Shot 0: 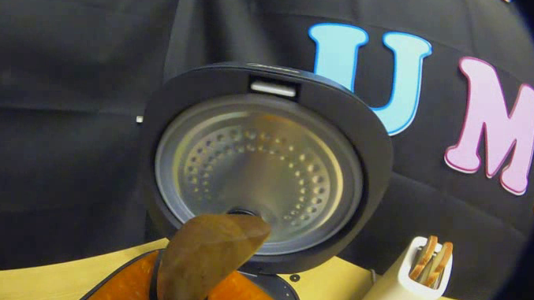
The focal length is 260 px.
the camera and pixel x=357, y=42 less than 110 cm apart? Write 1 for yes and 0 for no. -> 1
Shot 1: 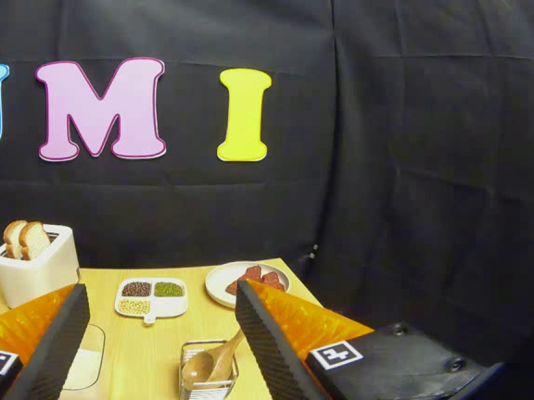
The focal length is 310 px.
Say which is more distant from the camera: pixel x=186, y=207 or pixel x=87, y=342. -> pixel x=186, y=207
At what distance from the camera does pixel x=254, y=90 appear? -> 83.5 cm
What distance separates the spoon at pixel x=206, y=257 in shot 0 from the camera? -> 8.3 cm
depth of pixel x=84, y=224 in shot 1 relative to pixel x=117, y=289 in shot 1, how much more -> 9.9 cm
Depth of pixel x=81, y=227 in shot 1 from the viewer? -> 71.1 cm
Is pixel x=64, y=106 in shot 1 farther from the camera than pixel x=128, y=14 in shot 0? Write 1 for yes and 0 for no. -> 0
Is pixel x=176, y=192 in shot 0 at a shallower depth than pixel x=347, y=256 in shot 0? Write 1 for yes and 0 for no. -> 1
